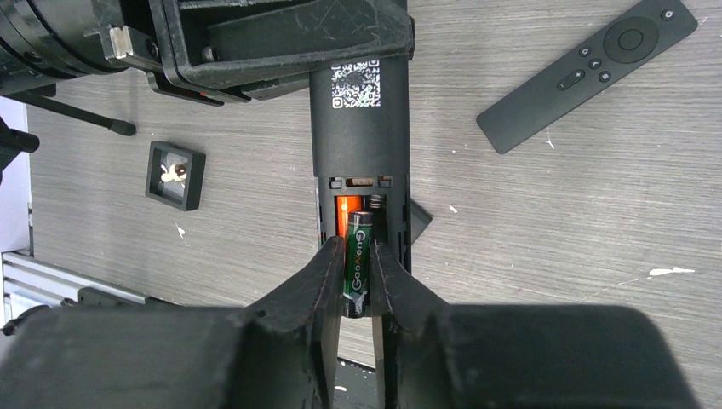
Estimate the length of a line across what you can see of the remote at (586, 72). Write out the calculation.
True size ≈ 3.7 cm
Edge pixels: (572, 50), (599, 91)
Size in pixels = √((599 − 572)² + (91 − 50)²) = 49 px
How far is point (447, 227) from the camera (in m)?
0.34
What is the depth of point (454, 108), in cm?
32.3
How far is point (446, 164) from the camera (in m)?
0.33
